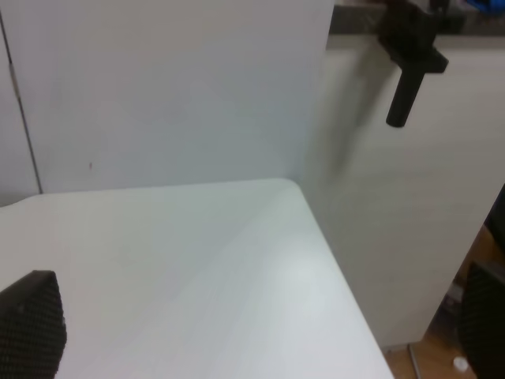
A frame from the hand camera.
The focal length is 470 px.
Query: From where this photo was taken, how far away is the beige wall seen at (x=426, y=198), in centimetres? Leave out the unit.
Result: 106.1
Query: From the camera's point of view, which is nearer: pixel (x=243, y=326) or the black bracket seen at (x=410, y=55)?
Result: pixel (x=243, y=326)
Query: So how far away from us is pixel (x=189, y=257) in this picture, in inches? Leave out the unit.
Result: 24.1
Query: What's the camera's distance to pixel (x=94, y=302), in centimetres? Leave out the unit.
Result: 54.3
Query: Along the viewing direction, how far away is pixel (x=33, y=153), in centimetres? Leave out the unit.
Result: 64.3
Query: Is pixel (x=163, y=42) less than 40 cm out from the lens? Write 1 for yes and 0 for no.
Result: 0
